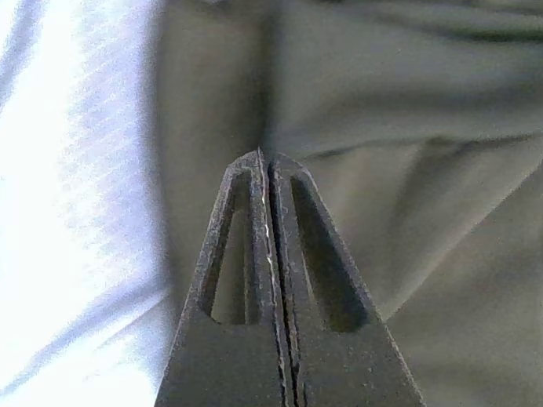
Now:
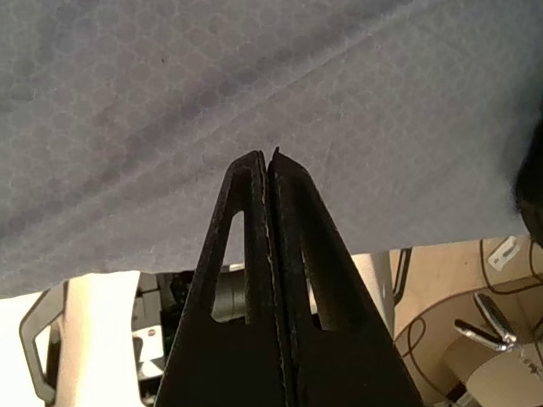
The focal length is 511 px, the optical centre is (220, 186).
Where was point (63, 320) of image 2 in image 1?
out of view
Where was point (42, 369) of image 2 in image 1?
out of view
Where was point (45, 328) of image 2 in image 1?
out of view
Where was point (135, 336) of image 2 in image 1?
out of view
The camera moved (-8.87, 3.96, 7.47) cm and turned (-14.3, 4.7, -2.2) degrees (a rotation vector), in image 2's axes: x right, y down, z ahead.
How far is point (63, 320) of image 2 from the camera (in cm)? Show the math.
Match in image 1: out of view, so can't triangulate
Depth ≈ 65.6 cm
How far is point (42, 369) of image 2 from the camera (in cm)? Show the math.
Match in image 1: out of view, so can't triangulate
Depth ≈ 65.7 cm
